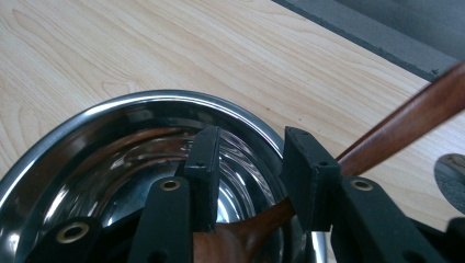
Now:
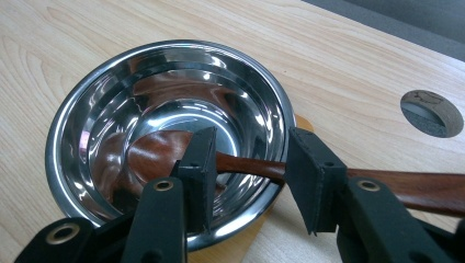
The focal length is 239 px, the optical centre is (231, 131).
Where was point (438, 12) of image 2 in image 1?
[440, 28]
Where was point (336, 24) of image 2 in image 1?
[359, 60]
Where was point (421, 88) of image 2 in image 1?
[456, 150]
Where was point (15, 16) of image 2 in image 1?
out of view
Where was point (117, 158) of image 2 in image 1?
hidden
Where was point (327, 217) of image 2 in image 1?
on the gripper
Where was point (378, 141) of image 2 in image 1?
hidden
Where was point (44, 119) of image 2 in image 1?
out of view
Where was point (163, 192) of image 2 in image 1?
on the gripper
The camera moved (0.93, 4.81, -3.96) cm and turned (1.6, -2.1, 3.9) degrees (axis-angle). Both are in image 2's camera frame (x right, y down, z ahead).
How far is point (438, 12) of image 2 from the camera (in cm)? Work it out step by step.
Match in image 1: (440, 28)
Lens distortion: small
With the camera's turn undone = (440, 28) rotated by (-1.6, 2.1, -3.9) degrees = (446, 18)
Disparity in x = 446 - 438 = 8 px, too small to triangulate
Depth by eye ≈ 126.9 cm
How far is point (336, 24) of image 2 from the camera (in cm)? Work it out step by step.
Match in image 1: (359, 60)
Lens distortion: small
With the camera's turn undone = (359, 60) rotated by (-1.6, 2.1, -3.9) degrees = (364, 57)
Disparity in y = 57 - 24 = 33 px
Pixels from centre = 57 - 131 = -74 px
Depth = (focal length × move down - pixels from centre × move ahead) / disparity = (239 × 4.81 - (-74) × (-3.96)) / 33 = (1149.59 - 293.04) / 33 = 856.55 / 33 = 26.0 cm
